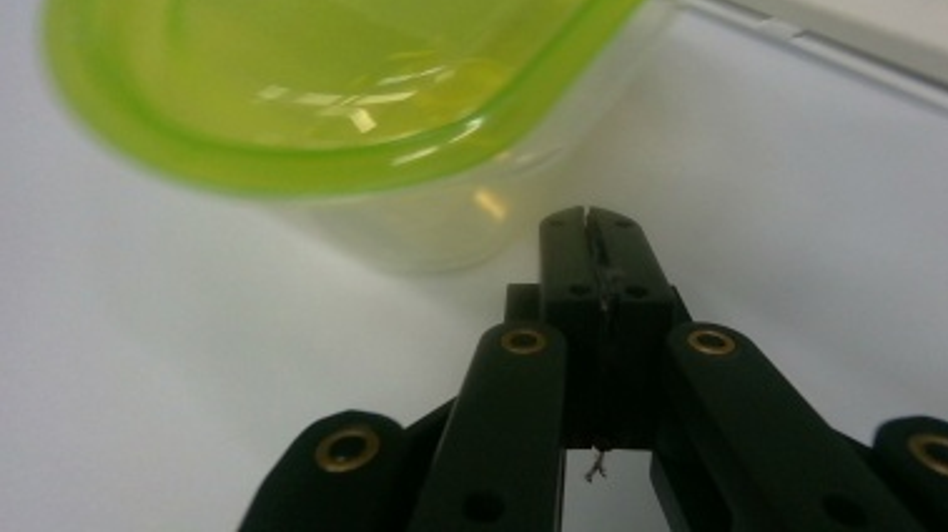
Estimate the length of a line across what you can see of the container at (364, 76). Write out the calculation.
Real size: about 16.7 cm
Opposite edges: (68, 99), (608, 99)
Apparent size = 608 - 68 = 540 px
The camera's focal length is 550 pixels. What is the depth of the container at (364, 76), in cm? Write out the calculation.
Distance = focal length * real size / apparent size = 550 * 16.7 / 540 = 17.0 cm
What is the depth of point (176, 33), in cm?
17.8
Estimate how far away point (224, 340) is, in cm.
12.8
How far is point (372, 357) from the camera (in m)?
0.123
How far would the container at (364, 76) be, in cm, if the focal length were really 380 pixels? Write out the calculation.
Distance = focal length * real size / apparent size = 380 * 16.7 / 540 = 11.8 cm
